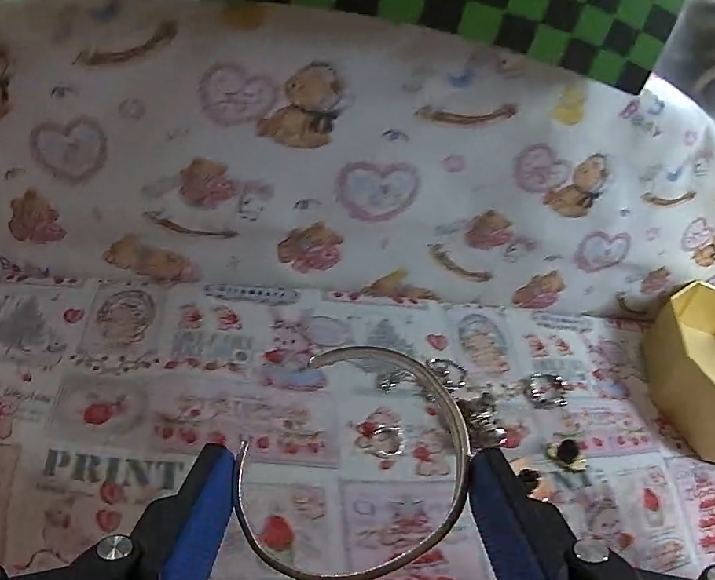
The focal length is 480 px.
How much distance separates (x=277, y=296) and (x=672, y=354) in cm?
21.5

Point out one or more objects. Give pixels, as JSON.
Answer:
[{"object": "silver open bangle", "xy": [351, 572]}, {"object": "ring", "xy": [388, 440]}]

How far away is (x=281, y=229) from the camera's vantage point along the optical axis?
208 mm

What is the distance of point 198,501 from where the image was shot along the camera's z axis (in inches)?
3.41

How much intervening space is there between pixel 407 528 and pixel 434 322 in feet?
0.350

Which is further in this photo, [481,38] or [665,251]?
[665,251]

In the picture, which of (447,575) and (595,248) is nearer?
(447,575)

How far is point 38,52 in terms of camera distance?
0.432ft

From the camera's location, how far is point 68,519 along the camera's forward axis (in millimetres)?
127

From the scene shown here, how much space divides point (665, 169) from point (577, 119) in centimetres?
6.6

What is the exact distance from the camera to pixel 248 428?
17.2cm

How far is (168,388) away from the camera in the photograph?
0.576ft

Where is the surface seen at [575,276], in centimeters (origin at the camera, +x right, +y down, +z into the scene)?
(12.1, -0.9, 25.0)

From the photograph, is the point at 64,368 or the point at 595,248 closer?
the point at 64,368

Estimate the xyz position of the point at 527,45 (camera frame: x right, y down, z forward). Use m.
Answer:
(0.056, -0.082, 0.138)

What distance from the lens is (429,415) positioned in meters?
0.198

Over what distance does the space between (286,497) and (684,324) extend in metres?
0.295

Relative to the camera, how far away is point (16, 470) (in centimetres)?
13.3
